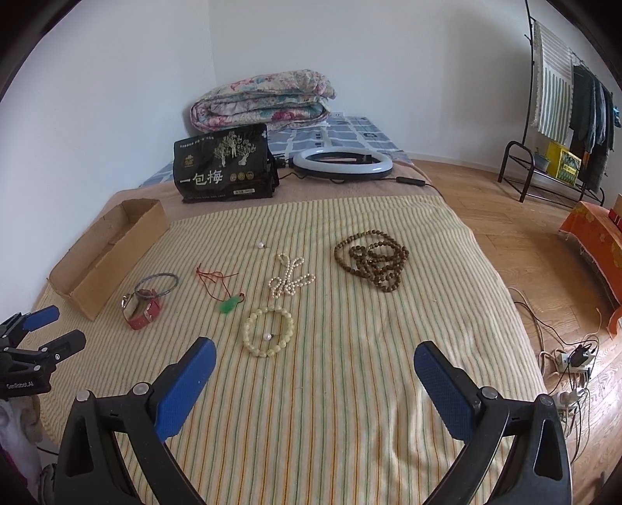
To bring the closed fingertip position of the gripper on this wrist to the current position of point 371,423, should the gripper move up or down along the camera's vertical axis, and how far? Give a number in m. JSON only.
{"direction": "down", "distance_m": 0.095}

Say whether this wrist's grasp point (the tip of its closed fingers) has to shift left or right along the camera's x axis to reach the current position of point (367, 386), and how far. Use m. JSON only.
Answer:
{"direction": "right", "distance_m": 0.049}

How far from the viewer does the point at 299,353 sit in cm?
22.7

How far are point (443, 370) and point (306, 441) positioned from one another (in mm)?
146

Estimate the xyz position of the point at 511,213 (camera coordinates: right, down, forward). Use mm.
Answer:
(1182, -336, 1026)

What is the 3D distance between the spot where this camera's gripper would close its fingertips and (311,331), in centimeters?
11.9

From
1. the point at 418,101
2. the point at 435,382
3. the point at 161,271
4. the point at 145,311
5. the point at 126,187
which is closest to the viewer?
the point at 435,382

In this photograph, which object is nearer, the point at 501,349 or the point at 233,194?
the point at 501,349

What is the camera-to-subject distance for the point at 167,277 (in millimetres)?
313

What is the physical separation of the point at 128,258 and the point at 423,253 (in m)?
0.47

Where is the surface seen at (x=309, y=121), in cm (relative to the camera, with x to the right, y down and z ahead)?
(-1.6, -75.1, 104.8)

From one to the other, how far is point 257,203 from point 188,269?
0.20 m

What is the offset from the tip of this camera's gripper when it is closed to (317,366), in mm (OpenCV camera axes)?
(3, 56, 86)

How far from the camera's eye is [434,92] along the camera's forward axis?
1.17 meters

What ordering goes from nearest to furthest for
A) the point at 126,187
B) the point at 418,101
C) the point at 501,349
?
the point at 501,349 → the point at 126,187 → the point at 418,101

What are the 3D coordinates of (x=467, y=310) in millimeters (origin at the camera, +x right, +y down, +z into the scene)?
(187, 49, 244)

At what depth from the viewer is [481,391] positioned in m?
0.06

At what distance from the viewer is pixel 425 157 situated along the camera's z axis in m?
1.55

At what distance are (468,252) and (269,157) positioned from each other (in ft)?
1.32

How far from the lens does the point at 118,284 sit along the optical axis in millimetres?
305

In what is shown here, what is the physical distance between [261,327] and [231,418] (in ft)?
0.35

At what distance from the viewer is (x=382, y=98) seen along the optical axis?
1.27 m

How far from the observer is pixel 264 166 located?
42.8 cm

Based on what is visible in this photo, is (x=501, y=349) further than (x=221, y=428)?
Yes

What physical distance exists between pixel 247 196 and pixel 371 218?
0.849 feet

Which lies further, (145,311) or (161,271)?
(161,271)

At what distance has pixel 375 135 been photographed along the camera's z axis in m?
0.94
